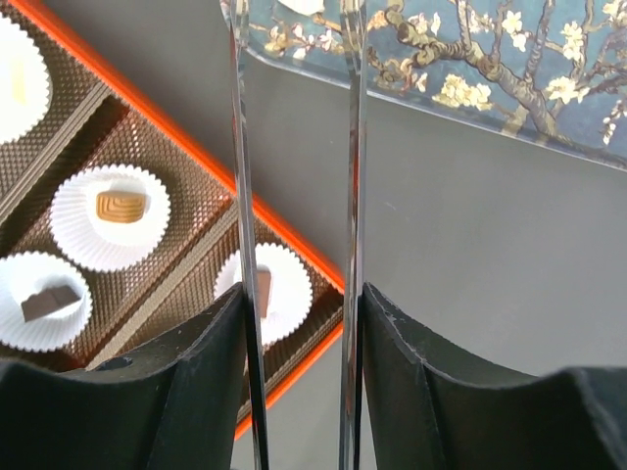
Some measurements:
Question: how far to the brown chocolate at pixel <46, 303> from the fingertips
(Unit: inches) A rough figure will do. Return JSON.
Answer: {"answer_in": 9}

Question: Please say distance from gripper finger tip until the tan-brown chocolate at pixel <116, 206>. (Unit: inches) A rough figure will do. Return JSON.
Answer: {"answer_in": 7}

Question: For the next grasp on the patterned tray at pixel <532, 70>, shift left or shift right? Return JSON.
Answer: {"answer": "right"}

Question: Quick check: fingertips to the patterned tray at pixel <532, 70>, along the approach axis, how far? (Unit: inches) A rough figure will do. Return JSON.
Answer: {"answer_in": 8}

